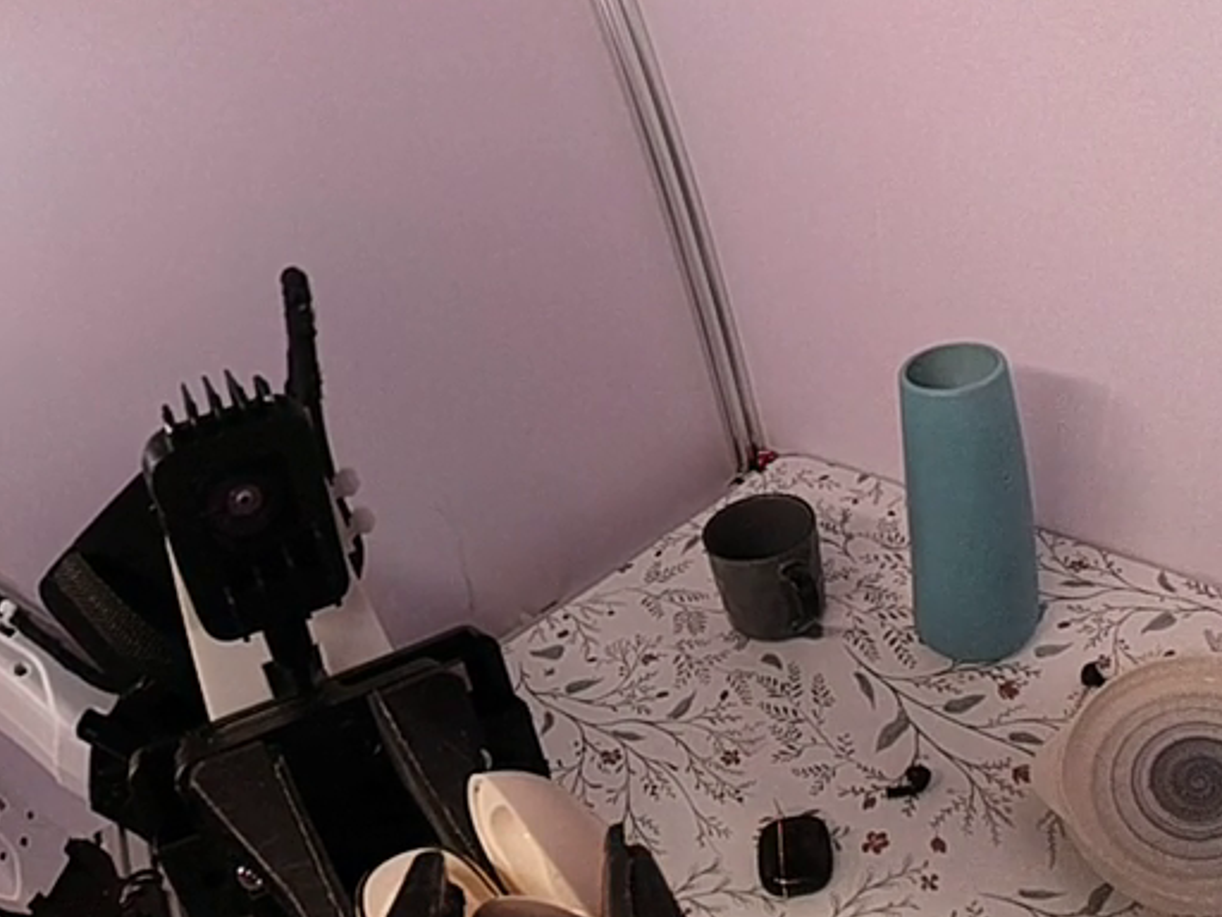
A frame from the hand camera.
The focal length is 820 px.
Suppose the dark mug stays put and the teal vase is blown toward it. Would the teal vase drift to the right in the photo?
no
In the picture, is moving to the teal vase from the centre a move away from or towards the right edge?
towards
